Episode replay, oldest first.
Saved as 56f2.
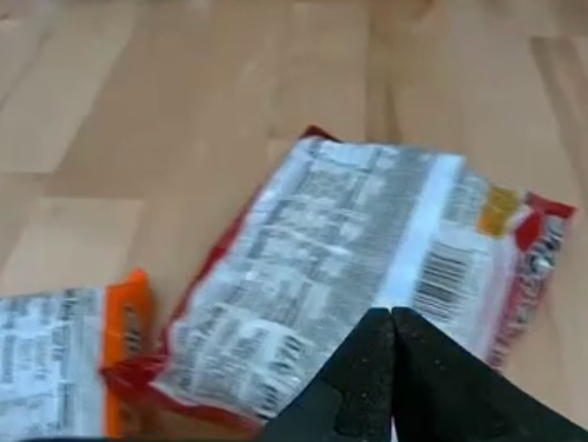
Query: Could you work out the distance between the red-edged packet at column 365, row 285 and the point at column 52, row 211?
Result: Estimated: 15.0 cm.
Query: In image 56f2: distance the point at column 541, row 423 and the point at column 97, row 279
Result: ~19.1 cm
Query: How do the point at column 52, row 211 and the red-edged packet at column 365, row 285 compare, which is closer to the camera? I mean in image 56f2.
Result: Going with the red-edged packet at column 365, row 285.
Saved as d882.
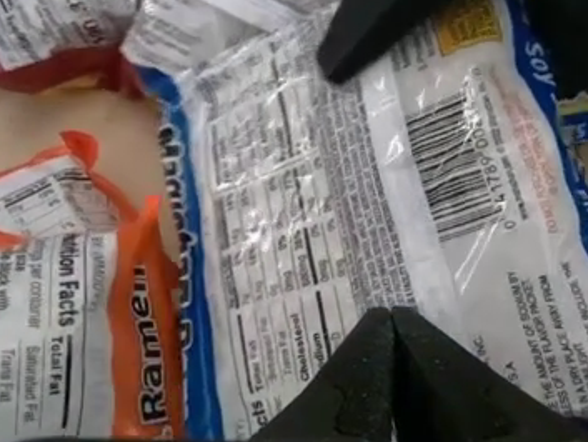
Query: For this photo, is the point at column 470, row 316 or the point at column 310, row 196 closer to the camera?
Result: Going with the point at column 470, row 316.
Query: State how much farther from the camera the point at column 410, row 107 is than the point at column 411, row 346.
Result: 5.3 cm behind.
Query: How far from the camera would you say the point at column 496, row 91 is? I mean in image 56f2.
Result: It's roughly 28.4 cm from the lens.
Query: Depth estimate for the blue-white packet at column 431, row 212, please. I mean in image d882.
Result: About 12.6 cm.
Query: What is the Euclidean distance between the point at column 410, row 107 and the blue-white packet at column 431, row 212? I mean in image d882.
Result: I get 2.9 cm.
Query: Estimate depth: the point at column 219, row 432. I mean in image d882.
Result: Depth: 13.4 cm.
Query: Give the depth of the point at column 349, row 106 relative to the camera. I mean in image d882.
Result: It's about 14.5 cm away.
